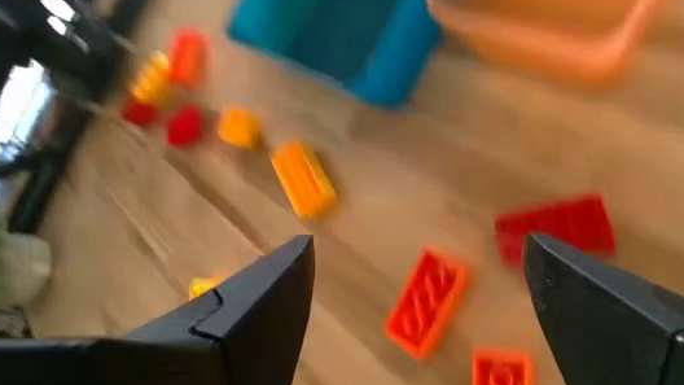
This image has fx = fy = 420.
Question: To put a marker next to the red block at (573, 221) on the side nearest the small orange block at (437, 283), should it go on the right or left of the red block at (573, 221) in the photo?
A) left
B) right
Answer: A

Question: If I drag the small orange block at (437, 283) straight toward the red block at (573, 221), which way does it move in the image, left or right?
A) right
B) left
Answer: A

